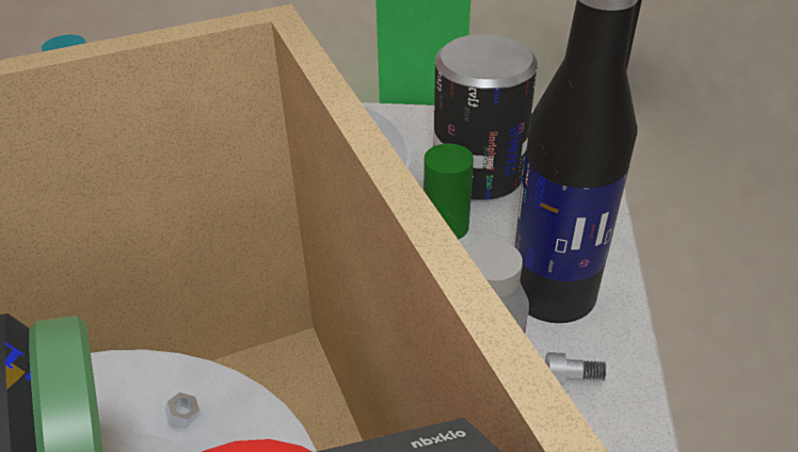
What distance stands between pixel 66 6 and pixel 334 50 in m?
0.980

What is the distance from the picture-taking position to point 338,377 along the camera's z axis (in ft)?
1.466

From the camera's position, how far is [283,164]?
1.302 feet

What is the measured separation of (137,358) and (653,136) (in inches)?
69.07

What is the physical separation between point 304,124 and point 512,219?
0.885 feet

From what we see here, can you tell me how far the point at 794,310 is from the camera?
1460 mm

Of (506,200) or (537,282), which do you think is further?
(506,200)

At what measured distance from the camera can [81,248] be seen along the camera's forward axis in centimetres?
37.9

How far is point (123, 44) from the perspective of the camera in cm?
32.9

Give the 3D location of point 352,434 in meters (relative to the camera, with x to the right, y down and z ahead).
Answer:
(-0.027, 0.120, 0.429)

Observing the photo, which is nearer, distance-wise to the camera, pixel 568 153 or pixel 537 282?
pixel 568 153

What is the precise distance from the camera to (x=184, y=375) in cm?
35.3

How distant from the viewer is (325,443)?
1.394 feet

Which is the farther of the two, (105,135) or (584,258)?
(584,258)

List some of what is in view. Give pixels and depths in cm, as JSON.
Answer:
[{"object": "nut", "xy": [182, 402], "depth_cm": 33.9}, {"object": "cylinder", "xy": [450, 184], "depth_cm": 51.6}]

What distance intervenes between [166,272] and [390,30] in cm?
155.9

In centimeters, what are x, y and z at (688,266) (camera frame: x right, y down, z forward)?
(60.4, 8.6, 155.2)

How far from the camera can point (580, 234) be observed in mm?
439
